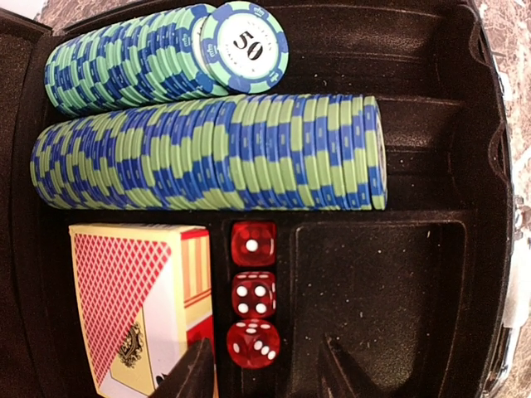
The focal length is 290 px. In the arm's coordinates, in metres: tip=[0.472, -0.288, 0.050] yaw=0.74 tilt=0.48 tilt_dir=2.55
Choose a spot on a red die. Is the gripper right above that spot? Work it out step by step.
Red die: pixel (253, 340)
Spot straight below the gripper: (267, 342)
Gap right in the picture ~ -0.005 m
Gap up in the picture ~ 0.002 m
Picture right, in the arm's axes = (cos(yaw), sin(yaw)) = (cos(0.74), sin(0.74)) = (0.738, 0.674)
Picture up, in the arm's axes = (-sin(yaw), cos(yaw)) = (-0.674, 0.738)
Move = gap right * picture right + gap up * picture up = -0.005 * (0.738, 0.674) + 0.002 * (-0.674, 0.738) = (-0.005, -0.002) m
New position = tip + move = (0.472, -0.288) + (-0.005, -0.002) = (0.467, -0.290) m
Distance to move = sqrt((-0.005)**2 + (-0.002)**2) = 0.005 m
Lined up (within 0.02 m)? 0.005 < 0.02, so yes
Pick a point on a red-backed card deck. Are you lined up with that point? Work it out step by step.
Red-backed card deck: pixel (143, 275)
Spot straight below the gripper: (267, 342)
Gap right in the picture ~ -0.042 m
Gap up in the picture ~ 0.028 m
Picture right, in the arm's axes = (cos(yaw), sin(yaw)) = (cos(0.74), sin(0.74)) = (0.738, 0.674)
Picture up, in the arm's axes = (-sin(yaw), cos(yaw)) = (-0.674, 0.738)
Move = gap right * picture right + gap up * picture up = -0.042 * (0.738, 0.674) + 0.028 * (-0.674, 0.738) = (-0.050, -0.008) m
New position = tip + move = (0.472, -0.288) + (-0.050, -0.008) = (0.422, -0.296) m
Distance to move = sqrt((-0.050)**2 + (-0.008)**2) = 0.051 m
Lined up (within 0.02 m)? 0.051 >= 0.02, so no
